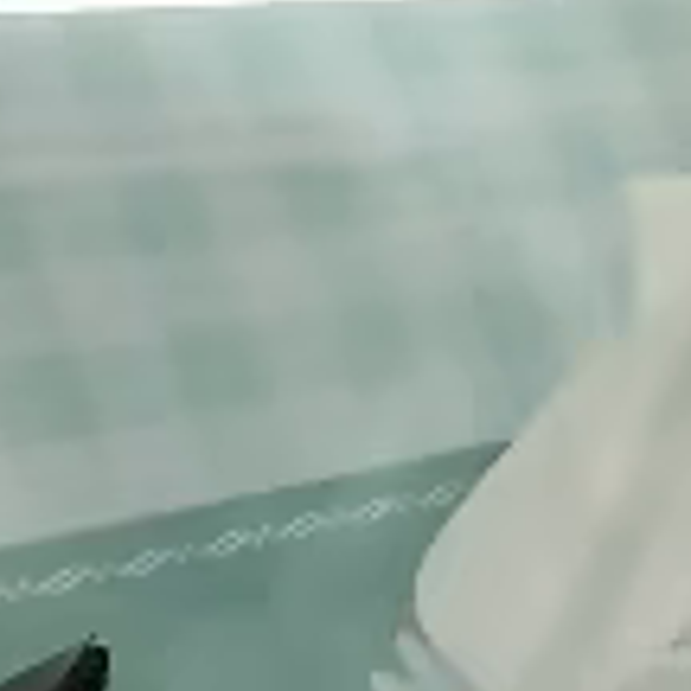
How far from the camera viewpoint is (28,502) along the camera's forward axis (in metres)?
0.600

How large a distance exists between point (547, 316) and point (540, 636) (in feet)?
0.578

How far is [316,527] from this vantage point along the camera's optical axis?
2.095ft

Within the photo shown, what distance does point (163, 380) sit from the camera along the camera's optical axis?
64.4cm

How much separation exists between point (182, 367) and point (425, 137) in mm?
184

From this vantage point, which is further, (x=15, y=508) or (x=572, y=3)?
(x=572, y=3)

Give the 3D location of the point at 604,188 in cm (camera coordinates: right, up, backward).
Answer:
(13.1, 7.9, -78.0)

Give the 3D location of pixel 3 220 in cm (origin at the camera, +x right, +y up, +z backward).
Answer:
(-14.1, 5.1, -65.0)

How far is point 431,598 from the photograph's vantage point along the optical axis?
2.095ft

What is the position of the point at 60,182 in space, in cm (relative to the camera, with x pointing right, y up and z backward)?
(-12.1, 6.9, -66.8)

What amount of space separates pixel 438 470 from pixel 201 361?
0.113 meters

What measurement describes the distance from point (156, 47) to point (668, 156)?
0.891 ft

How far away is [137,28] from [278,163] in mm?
88

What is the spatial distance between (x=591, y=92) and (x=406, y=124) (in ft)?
0.380

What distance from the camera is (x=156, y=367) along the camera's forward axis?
0.645 metres

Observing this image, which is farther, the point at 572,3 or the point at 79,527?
the point at 572,3

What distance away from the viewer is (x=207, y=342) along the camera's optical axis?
65.9cm

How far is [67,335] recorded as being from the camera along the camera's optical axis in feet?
2.090

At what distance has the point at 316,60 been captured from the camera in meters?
0.748

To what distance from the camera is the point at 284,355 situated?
669mm
